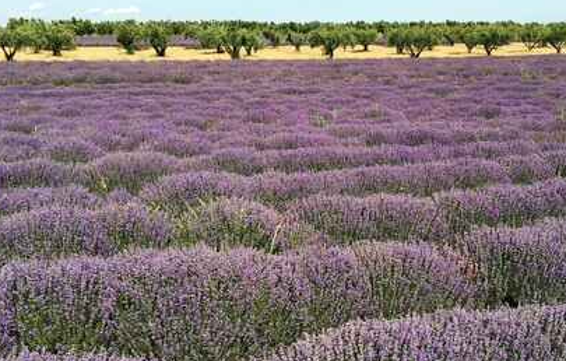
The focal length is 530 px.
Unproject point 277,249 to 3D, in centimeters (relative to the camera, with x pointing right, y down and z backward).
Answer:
(-3, 47, -368)

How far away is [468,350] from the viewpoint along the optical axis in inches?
80.2

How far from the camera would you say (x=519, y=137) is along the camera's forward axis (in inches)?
285

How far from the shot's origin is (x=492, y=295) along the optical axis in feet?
9.93

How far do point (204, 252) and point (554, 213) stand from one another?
112 inches

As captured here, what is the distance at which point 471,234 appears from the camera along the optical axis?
11.0 feet

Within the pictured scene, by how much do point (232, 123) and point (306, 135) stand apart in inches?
74.2

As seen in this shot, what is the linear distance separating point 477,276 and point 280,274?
1.14 metres

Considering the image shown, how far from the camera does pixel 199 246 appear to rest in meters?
3.01

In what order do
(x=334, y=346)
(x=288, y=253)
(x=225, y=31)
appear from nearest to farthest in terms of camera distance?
1. (x=334, y=346)
2. (x=288, y=253)
3. (x=225, y=31)

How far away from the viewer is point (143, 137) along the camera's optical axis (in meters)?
7.66

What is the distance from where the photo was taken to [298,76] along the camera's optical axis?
18.9 meters

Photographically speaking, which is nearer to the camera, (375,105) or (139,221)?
(139,221)

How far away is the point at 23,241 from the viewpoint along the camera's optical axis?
3.53 meters

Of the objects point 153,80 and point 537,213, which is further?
point 153,80

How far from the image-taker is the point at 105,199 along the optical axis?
5035mm

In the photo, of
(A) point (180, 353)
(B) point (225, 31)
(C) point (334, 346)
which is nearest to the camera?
(C) point (334, 346)

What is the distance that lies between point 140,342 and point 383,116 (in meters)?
7.70

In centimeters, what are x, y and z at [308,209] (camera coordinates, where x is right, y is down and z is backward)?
(19, 21, -396)

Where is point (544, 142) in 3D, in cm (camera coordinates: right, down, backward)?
(353, -52, -682)

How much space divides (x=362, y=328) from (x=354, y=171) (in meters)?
3.09

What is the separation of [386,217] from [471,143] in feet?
11.4
